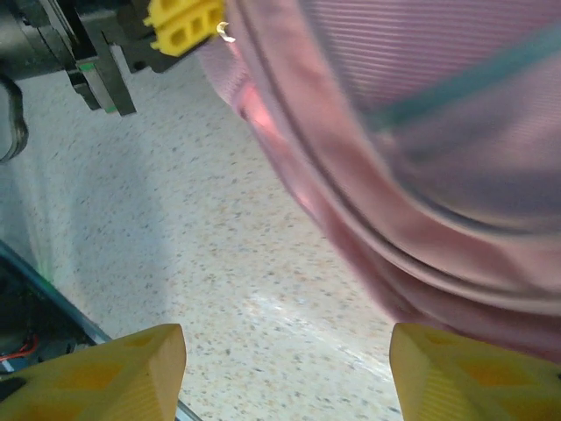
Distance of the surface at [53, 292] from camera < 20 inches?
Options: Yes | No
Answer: Yes
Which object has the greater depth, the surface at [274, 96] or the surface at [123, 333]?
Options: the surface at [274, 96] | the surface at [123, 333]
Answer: the surface at [123, 333]
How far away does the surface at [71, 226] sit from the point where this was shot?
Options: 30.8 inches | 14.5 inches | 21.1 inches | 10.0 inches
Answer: 14.5 inches
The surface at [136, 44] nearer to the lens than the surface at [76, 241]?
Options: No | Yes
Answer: Yes
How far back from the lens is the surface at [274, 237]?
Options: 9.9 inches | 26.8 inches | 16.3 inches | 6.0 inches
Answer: 9.9 inches
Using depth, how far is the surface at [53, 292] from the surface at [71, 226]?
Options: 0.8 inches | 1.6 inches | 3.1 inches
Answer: 3.1 inches
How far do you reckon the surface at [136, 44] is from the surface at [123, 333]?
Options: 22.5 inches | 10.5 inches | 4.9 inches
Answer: 10.5 inches
